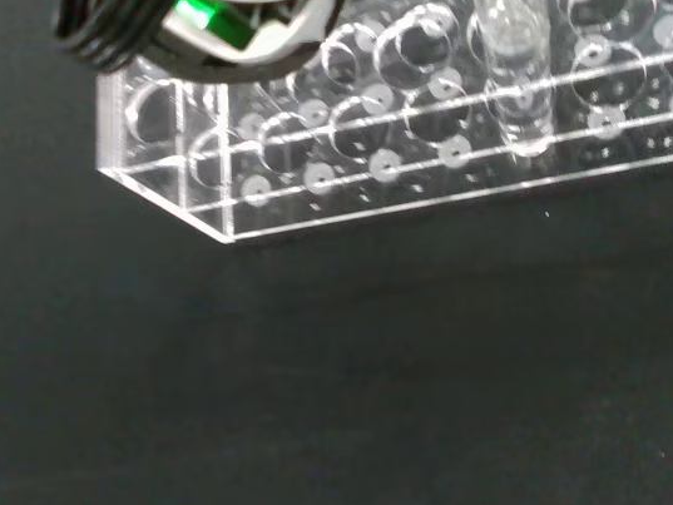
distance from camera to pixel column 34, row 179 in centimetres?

The camera is 30.9 cm from pixel column 34, row 179.

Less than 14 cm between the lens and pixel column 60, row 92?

No.

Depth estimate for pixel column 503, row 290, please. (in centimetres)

Roughly 24.3 cm from the viewpoint.

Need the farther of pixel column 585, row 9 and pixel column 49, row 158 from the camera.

My answer is pixel column 49, row 158.

